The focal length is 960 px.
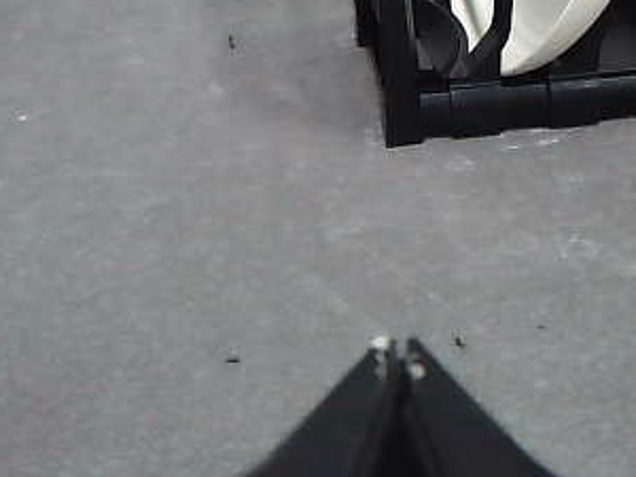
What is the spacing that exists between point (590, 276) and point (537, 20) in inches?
5.49

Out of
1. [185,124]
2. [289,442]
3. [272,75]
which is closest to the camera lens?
[289,442]

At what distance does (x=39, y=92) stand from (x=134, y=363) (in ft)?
0.689

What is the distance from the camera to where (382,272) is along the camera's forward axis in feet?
1.139

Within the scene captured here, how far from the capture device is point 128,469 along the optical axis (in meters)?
0.284

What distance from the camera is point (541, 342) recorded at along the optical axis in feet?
1.021

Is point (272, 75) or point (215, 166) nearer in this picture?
point (215, 166)

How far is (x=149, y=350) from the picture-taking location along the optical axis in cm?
32.3

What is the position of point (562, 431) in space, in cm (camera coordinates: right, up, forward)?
(7.2, -5.6, 28.1)

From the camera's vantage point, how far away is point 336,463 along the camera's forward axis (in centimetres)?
9.6

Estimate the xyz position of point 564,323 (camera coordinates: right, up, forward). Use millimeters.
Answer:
(82, -28, 318)

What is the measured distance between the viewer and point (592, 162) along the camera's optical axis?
1.303 ft

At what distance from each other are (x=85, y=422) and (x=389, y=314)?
10.2 cm

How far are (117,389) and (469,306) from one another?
118mm

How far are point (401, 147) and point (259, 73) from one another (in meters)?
0.103

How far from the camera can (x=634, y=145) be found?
40.4 cm

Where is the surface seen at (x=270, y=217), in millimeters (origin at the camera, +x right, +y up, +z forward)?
(-19, 8, 380)

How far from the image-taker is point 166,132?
440mm

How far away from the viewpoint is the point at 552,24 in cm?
40.3

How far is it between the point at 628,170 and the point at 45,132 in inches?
10.18

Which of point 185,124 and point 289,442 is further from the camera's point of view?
point 185,124

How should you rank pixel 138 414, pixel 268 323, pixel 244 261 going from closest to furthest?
1. pixel 138 414
2. pixel 268 323
3. pixel 244 261

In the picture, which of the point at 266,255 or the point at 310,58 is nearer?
the point at 266,255
